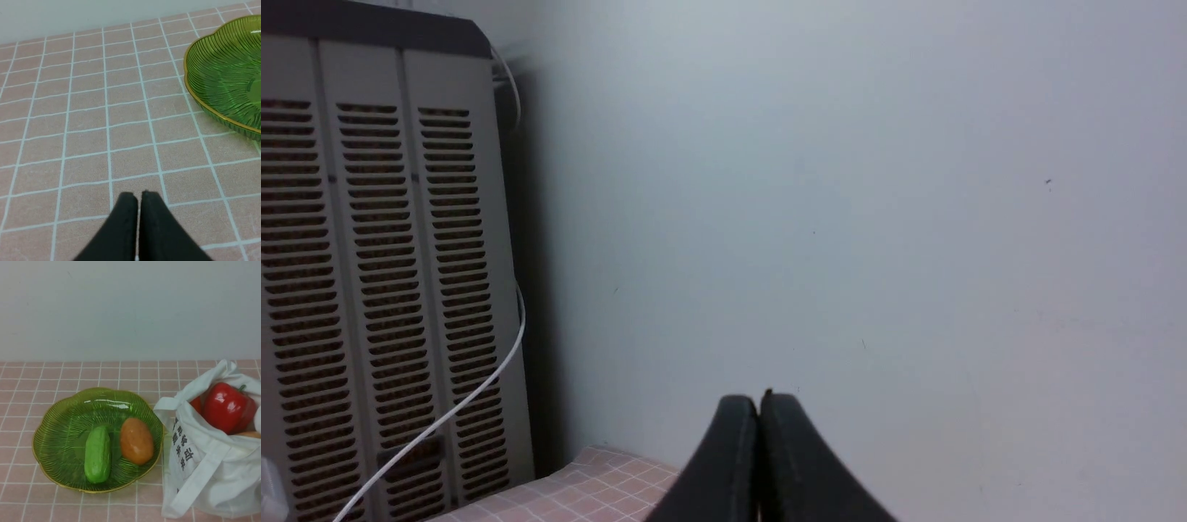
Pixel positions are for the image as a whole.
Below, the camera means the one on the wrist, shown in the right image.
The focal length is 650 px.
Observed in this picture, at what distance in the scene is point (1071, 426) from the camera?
53.5 centimetres

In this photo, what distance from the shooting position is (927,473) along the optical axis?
0.625 meters

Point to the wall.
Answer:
(876,216)

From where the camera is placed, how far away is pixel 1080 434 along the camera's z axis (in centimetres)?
53.2
